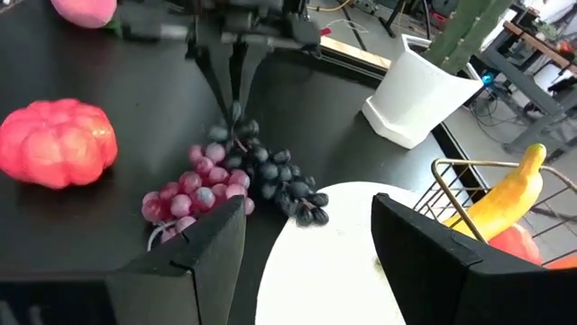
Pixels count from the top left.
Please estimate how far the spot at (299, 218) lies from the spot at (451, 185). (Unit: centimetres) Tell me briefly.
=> I get 29.9 cm.
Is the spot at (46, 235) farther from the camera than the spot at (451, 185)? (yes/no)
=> No
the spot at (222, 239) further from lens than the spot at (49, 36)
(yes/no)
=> No
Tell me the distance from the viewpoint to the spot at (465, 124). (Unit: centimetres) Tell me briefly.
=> It's about 284.7 cm away.
